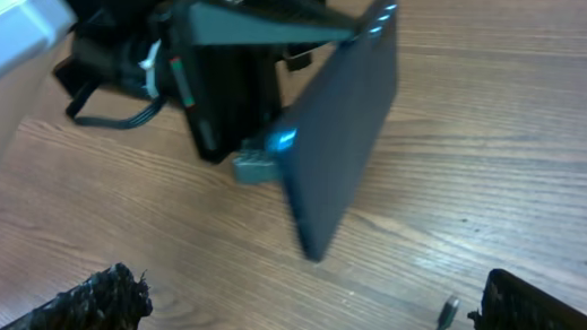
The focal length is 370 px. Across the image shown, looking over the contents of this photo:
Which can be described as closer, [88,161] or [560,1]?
[560,1]

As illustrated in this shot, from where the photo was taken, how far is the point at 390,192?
1.288ft

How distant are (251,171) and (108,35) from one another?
12.5 cm

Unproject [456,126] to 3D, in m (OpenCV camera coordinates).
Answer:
(0.176, -0.042, 0.385)

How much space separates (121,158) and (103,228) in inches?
4.20

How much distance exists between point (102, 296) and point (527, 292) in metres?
0.090

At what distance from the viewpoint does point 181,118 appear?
554 millimetres

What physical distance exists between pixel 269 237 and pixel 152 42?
0.891 ft

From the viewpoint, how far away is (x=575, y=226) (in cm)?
31.4

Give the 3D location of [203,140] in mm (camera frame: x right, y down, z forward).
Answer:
(-55, -15, 227)

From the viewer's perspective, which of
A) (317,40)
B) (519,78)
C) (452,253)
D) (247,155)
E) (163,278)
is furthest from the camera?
(163,278)

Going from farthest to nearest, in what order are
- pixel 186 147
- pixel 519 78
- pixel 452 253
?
pixel 186 147, pixel 519 78, pixel 452 253

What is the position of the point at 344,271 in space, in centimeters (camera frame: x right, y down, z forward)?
(5.4, 11.2, 38.7)

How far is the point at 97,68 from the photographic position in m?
0.243

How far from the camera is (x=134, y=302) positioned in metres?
0.095

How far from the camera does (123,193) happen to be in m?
0.553

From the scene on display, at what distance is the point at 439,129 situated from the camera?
39.2 cm

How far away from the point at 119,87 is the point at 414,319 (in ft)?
1.048

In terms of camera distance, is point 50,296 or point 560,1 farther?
point 50,296

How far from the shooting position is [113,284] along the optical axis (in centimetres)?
8.5

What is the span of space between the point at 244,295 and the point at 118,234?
0.224 m

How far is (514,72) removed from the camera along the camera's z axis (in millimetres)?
377

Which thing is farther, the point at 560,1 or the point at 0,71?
the point at 560,1
